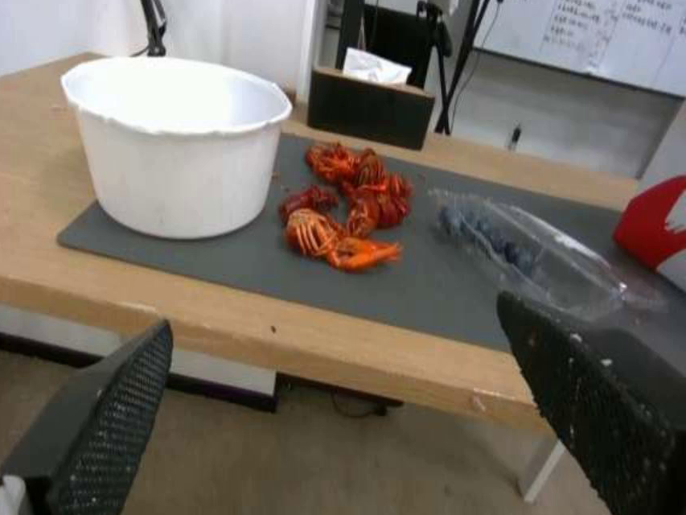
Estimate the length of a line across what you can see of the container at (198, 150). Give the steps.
True size ≈ 18.4 cm
Opposite edges: (81, 136), (273, 160)
Apparent size = √((273 - 81)² + (160 - 136)²) = 193 px
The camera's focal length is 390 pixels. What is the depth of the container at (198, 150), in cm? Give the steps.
Distance = focal length · true size / apparent size = 390 · 18.4 / 193 = 37.2 cm
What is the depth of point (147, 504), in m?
1.03
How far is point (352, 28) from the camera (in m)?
1.33
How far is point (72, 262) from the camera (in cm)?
35.9
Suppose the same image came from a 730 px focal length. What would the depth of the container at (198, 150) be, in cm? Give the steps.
Distance = focal length · true size / apparent size = 730 · 18.4 / 193 = 69.6 cm
